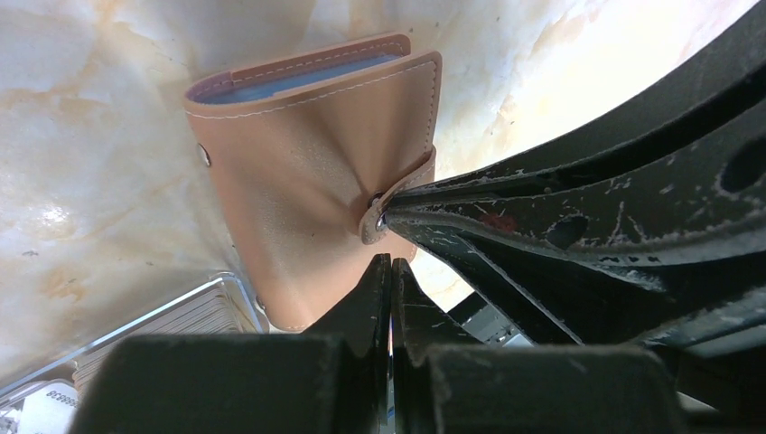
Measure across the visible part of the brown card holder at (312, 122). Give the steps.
True size: about 7.6 cm
Opposite edges: (224, 214), (432, 138)
Apparent size = sqrt((432 - 224)^2 + (214 - 138)^2) = 221 px
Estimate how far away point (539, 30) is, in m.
0.16
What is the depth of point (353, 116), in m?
0.11
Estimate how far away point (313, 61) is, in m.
0.12
